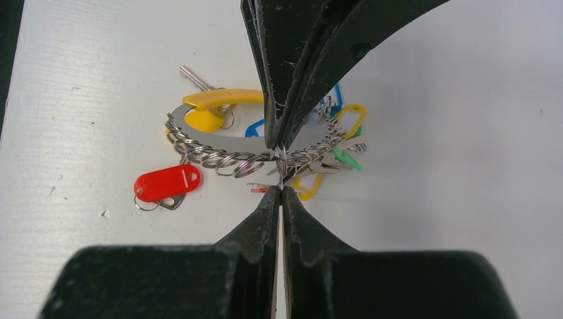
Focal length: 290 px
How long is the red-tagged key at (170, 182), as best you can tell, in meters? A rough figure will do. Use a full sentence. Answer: The real-world length of the red-tagged key at (170, 182) comes to approximately 0.05 m.
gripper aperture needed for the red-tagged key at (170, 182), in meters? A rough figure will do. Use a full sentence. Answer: From the image, the width of the red-tagged key at (170, 182) is estimated at 0.02 m.
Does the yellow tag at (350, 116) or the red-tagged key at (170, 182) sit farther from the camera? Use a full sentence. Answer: In terms of distance to the camera, between the yellow tag at (350, 116) and the red-tagged key at (170, 182) the larger belongs to the yellow tag.
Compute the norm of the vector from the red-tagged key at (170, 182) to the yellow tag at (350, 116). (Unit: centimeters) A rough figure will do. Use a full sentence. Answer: Going straight from the red-tagged key at (170, 182) to the yellow tag at (350, 116) covers 17 cm.
